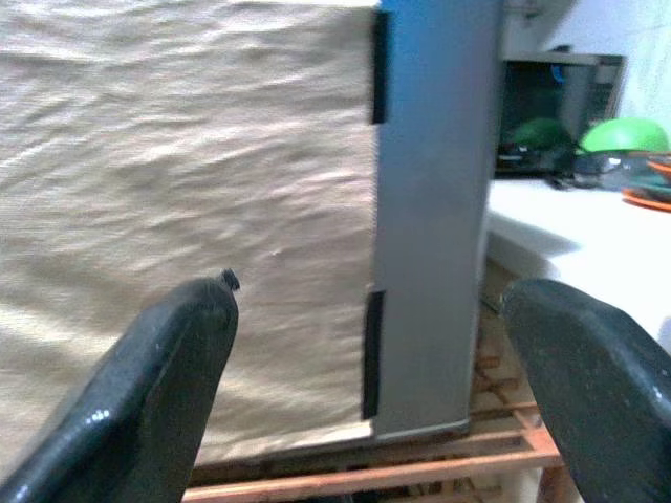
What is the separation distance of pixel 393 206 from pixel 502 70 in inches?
5.03

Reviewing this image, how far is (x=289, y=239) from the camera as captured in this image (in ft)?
1.004

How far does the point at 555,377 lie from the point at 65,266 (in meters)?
0.304

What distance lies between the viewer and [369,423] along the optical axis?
15.18 inches

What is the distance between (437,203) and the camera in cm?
33.2

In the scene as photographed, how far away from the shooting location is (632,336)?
0.215ft

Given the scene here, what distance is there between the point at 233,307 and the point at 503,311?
0.212 feet

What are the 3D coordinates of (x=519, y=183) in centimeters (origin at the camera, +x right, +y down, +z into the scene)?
(37.9, -14.1, 89.5)

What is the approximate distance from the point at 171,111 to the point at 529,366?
257 millimetres

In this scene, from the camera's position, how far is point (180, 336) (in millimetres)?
69

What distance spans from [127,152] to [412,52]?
201 mm

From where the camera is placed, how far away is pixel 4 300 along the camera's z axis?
0.286 metres

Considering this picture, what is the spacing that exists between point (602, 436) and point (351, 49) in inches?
10.48

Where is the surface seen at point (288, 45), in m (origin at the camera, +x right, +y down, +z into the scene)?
(-0.032, -0.130, 0.270)

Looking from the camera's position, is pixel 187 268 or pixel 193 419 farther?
pixel 187 268

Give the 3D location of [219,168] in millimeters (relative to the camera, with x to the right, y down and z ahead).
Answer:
(-79, -55, 282)

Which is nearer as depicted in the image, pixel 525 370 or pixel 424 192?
pixel 525 370

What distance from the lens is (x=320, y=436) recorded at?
15.05 inches

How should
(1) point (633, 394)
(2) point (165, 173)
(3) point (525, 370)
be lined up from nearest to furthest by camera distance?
(1) point (633, 394) → (3) point (525, 370) → (2) point (165, 173)

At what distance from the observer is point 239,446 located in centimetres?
37.6

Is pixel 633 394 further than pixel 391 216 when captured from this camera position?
No

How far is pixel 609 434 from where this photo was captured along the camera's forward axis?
0.067 meters

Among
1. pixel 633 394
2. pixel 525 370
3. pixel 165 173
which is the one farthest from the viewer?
pixel 165 173
